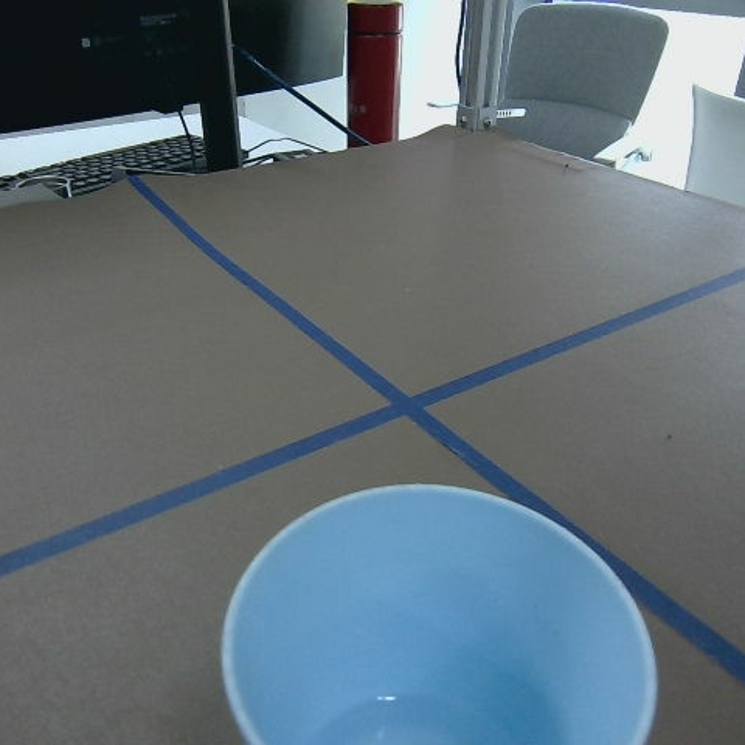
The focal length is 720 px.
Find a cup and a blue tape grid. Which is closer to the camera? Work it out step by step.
Cup: at (415, 613), depth: about 20.0 cm
Blue tape grid: at (410, 407), depth: about 34.3 cm
Compare the depths: 20.0 < 34.3
Closer: cup
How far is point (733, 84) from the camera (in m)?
1.816
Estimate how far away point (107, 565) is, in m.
0.256
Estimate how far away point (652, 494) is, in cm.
29.2
